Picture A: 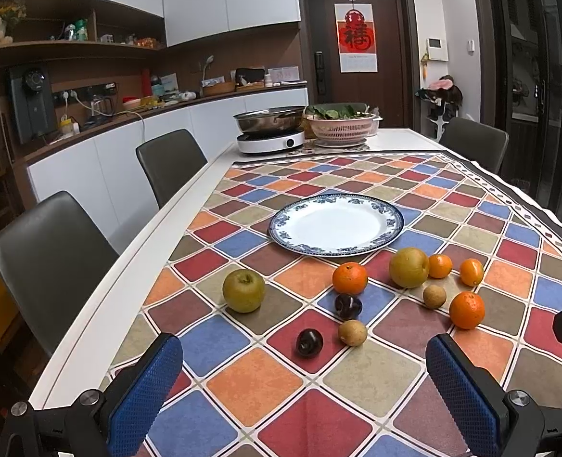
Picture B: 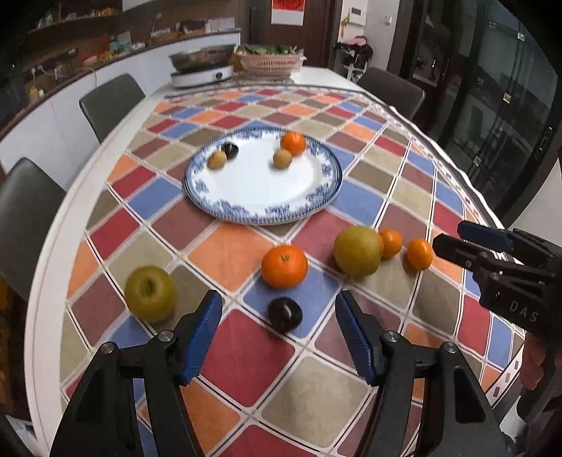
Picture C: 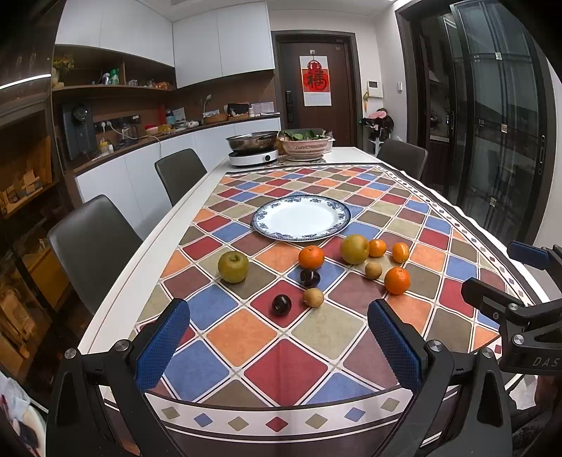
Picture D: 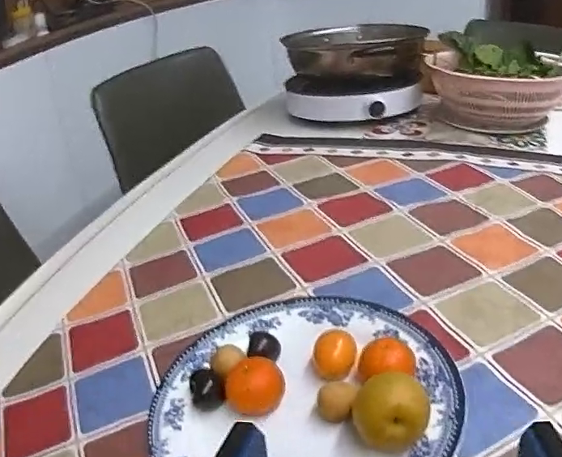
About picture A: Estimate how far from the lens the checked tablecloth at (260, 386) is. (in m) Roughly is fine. roughly 0.23 m
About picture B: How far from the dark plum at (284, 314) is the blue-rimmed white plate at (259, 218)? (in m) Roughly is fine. roughly 0.11 m
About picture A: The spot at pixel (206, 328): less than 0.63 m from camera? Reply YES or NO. YES
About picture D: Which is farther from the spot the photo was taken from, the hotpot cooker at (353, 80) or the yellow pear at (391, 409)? the hotpot cooker
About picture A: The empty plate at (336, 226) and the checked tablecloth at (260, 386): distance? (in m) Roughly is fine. roughly 0.30 m
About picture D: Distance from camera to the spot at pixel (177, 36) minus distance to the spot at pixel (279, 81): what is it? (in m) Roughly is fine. roughly -0.62 m
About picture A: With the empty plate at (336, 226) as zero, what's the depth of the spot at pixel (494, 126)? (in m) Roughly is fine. roughly 1.13 m
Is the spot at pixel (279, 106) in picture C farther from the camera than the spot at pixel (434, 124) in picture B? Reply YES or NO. YES
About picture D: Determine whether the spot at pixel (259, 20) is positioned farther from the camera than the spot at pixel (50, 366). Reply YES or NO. YES
